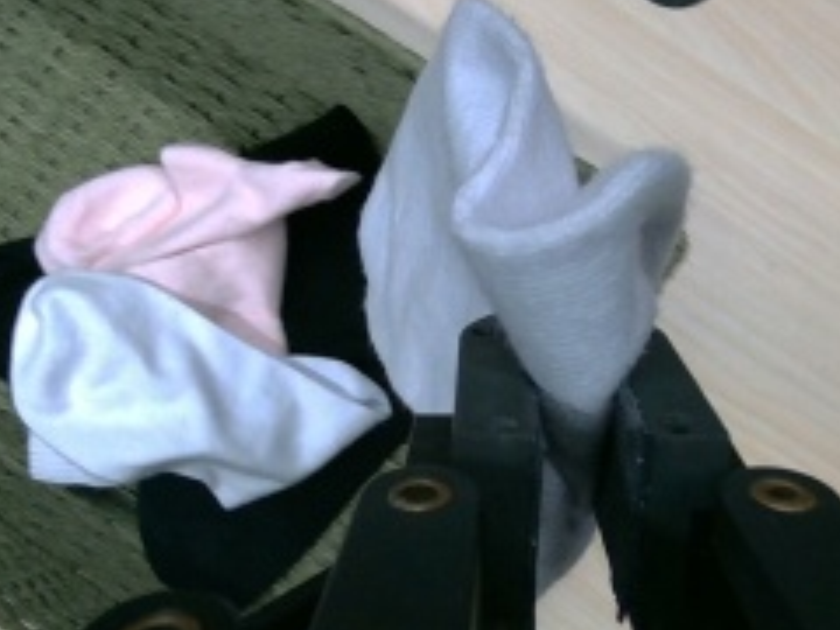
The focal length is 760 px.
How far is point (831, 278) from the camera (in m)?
0.368
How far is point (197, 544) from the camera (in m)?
0.342
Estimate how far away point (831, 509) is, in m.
0.070
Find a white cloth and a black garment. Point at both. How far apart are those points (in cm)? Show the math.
White cloth: pixel (148, 397), depth ≈ 30.4 cm
Black garment: pixel (225, 551), depth ≈ 34.3 cm
Gap in the image plane ≈ 7.5 cm
Depth gap = 34.3 - 30.4 = 3.9 cm
Total distance = √(gap in the image plane² + depth gap²) = √(7.5² + 3.9²) = 8.5 cm
